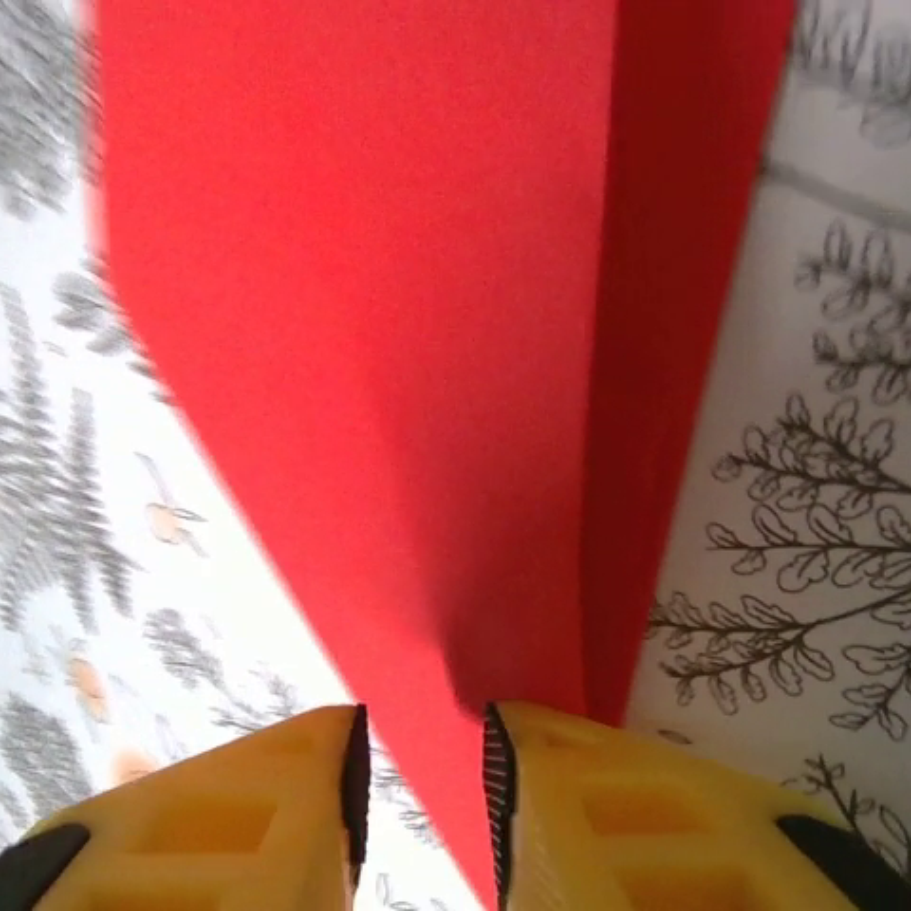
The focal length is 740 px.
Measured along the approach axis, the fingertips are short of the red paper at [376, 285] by 0.8 in.
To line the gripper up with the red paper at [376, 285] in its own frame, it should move 0.2 in to the left and 2.1 in up.
